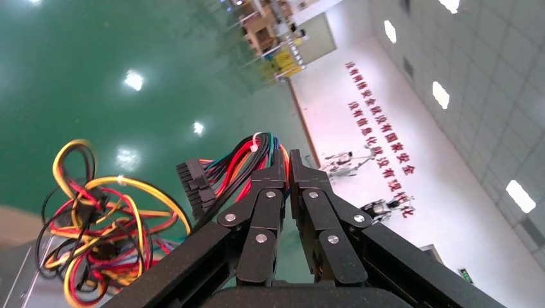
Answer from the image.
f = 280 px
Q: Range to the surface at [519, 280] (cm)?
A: 402 centimeters.
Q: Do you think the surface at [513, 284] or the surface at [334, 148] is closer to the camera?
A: The surface at [513, 284].
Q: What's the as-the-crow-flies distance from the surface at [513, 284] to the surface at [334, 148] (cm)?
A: 340 centimeters.
